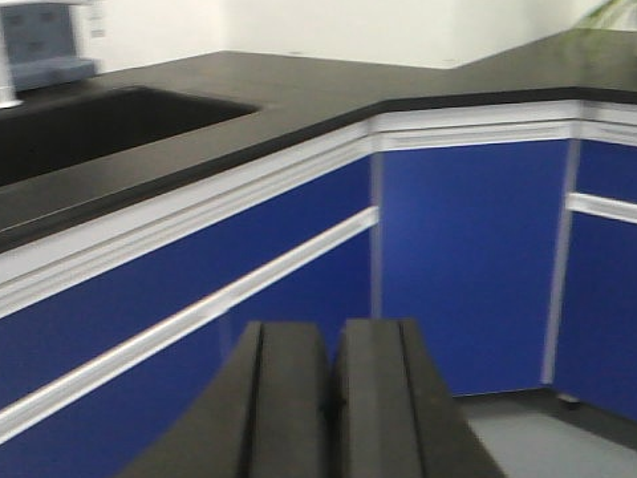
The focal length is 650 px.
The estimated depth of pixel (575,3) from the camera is 179.7 centimetres.
